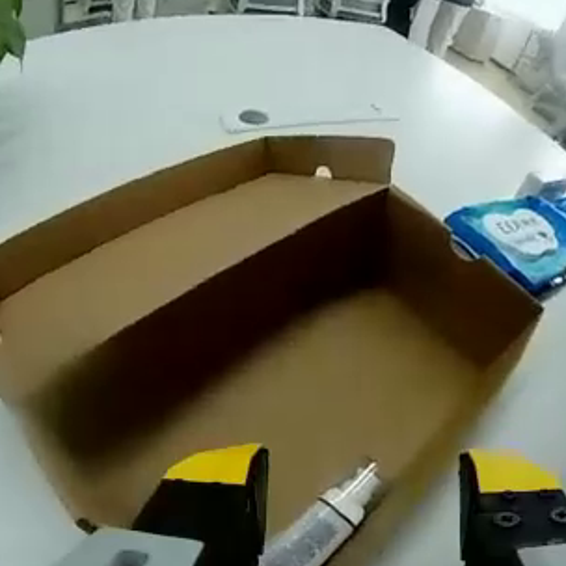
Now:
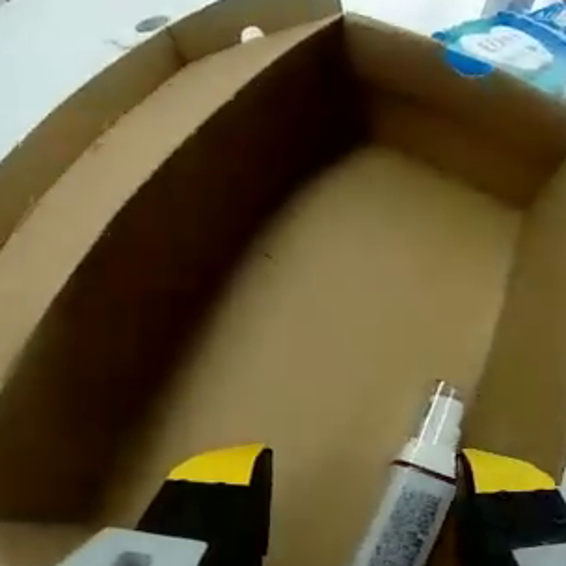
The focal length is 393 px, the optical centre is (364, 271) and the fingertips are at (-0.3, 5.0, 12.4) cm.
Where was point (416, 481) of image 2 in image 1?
[328, 514]
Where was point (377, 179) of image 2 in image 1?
[380, 314]
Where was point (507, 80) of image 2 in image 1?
[490, 269]
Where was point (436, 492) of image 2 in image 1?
[339, 527]
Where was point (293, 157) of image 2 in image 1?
[326, 279]
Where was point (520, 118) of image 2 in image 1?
[492, 299]
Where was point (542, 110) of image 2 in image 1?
[509, 298]
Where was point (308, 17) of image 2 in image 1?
[366, 178]
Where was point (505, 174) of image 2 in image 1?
[474, 337]
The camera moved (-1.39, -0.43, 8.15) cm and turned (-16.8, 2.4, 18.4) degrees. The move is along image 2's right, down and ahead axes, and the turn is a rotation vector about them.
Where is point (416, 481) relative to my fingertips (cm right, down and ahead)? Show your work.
Match in image 1: (328, 514)
Lens distortion: too large to triangulate
Estimated depth ≈ 13.6 cm
Right of the camera ≈ 2.0 cm
Down from the camera ≈ 8.1 cm
From the fingertips = (right, down, depth) − fingertips = (2.0, 8.1, 13.6) − (-0.3, 5.0, 12.4) = (2.3, 3.1, 1.2) cm
Between the fingers? no
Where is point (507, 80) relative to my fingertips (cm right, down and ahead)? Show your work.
Match in image 1: (490, 269)
Lens distortion: too large to triangulate
Estimated depth ≈ 18.3 cm
Right of the camera ≈ 7.7 cm
Down from the camera ≈ -10.2 cm
From the fingertips = (right, down, depth) − fingertips = (7.7, -10.2, 18.3) − (-0.3, 5.0, 12.4) = (8.0, -15.2, 5.9) cm
Between the fingers? no
